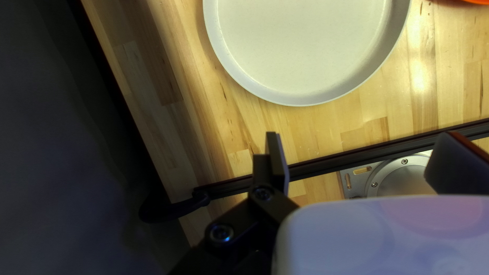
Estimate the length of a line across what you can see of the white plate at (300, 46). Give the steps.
Actual size ~ 22.5 cm
Edge pixels: (215, 53), (390, 53)
Apparent size = 390 - 215 = 175 px
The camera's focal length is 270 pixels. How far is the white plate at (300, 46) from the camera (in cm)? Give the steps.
Distance from the camera = focal length * actual size / apparent size = 270 * 22.5 / 175 = 34.7 cm
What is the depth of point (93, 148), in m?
0.429
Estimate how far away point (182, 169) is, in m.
0.435
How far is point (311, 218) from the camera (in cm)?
7.5
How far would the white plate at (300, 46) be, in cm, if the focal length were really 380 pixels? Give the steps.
Distance from the camera = focal length * actual size / apparent size = 380 * 22.5 / 175 = 48.9 cm
